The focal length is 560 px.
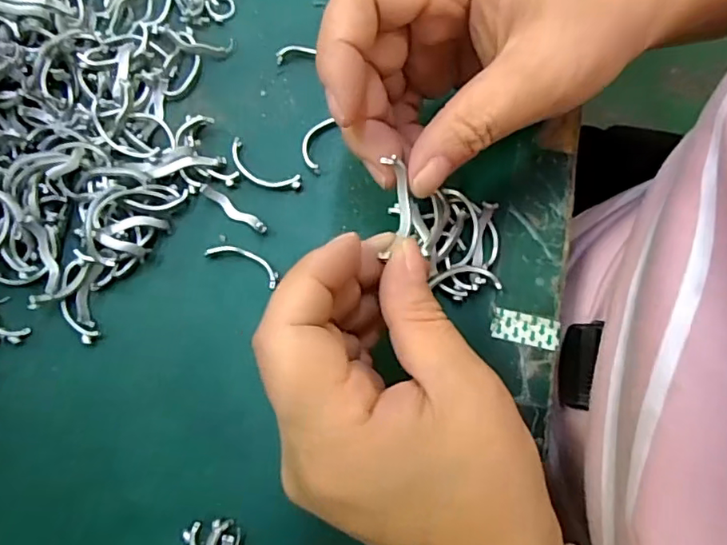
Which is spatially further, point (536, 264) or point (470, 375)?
point (536, 264)

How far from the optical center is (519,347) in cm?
23.3

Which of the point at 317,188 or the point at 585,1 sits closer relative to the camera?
the point at 585,1

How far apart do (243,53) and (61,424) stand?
0.179m

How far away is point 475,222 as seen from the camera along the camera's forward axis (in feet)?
0.774

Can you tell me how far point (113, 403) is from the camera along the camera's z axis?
227 mm

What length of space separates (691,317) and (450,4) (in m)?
0.118

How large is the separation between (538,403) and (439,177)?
103mm

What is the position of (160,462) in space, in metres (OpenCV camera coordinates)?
(-0.080, 0.075, 0.221)

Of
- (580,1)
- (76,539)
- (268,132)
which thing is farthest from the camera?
(268,132)

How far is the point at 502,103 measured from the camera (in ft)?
0.595

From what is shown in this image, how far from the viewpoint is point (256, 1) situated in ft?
0.886

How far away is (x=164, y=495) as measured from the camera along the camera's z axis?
0.218 metres

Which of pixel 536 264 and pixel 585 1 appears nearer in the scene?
pixel 585 1

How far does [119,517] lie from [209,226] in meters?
0.121

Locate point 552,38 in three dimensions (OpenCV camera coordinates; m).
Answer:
(0.059, -0.073, 0.175)

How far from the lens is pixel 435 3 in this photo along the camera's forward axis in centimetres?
17.2

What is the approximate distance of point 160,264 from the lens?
0.239m

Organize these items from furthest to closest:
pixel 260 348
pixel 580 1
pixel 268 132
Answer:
pixel 268 132 > pixel 580 1 > pixel 260 348

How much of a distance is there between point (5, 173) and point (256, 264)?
0.110 m

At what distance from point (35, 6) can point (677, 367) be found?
290 millimetres

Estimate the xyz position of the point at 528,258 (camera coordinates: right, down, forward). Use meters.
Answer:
(0.071, -0.006, 0.241)

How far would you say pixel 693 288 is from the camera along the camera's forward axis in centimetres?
16.7
